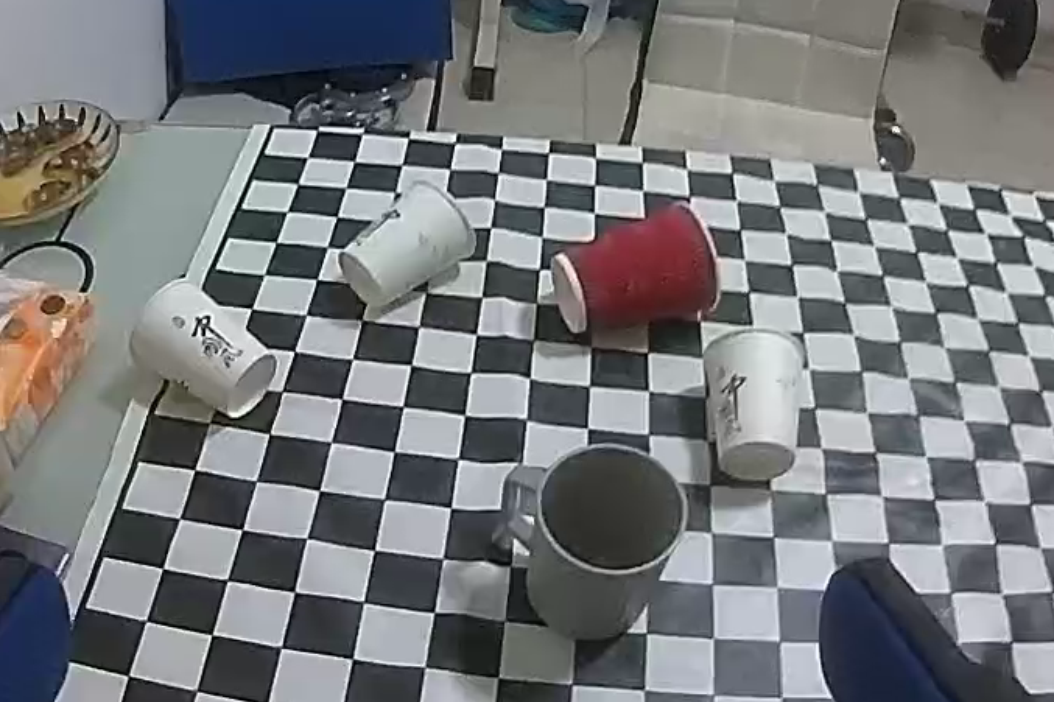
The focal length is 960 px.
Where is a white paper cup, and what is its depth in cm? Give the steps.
Pixel: (752, 400)
Edge pixels: (754, 328), (761, 484)
Span in the image = sqrt((761 - 754)**2 + (484 - 328)**2) = 156 px
Actual span ~ 10.8 cm
Depth = focal length * actual span / span in the image = 960 * 10.8 / 156 = 66.5 cm
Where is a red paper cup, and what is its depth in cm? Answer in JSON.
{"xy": [640, 268], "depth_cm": 69.5}
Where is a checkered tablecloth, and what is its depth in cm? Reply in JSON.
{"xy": [899, 416], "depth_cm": 67.8}
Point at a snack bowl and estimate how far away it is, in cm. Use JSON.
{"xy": [42, 157], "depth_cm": 85.9}
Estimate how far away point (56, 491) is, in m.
0.62
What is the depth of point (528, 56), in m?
2.36
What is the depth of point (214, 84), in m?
1.50
